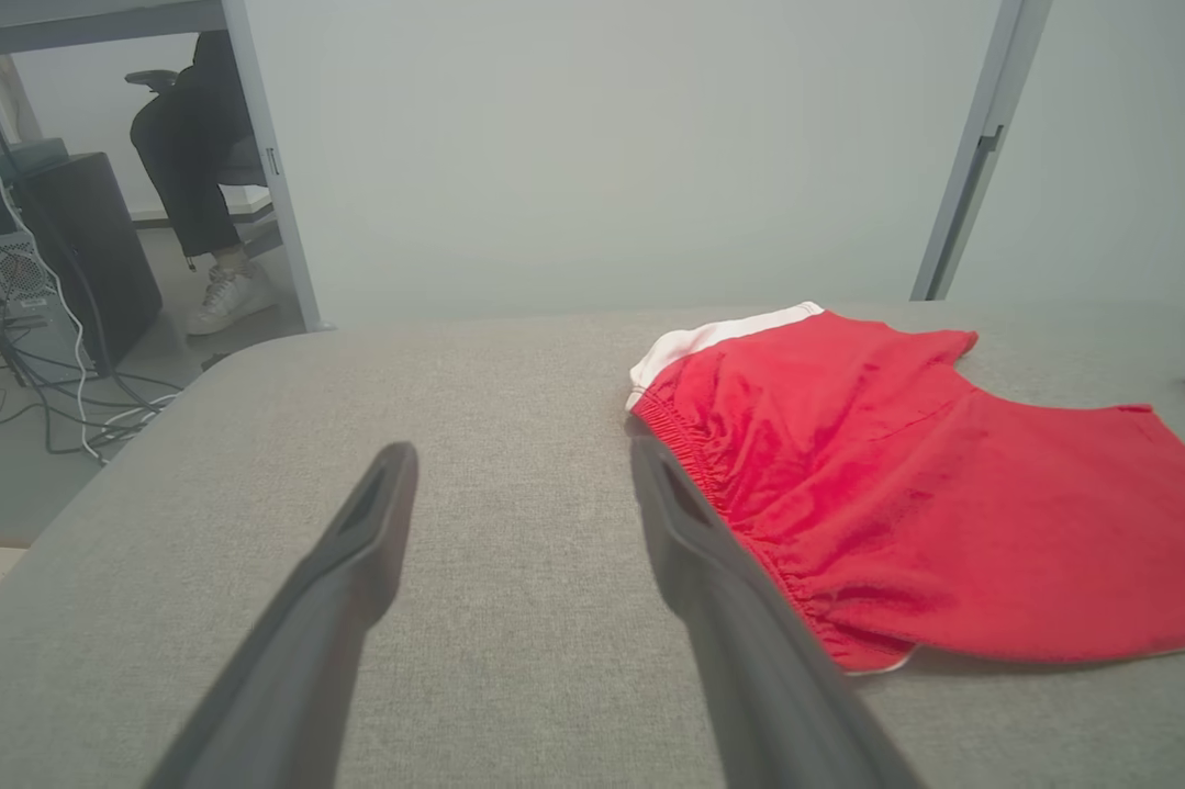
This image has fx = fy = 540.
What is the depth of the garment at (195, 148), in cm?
132.9
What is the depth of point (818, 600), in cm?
21.9
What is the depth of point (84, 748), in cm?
21.4
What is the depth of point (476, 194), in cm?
77.4
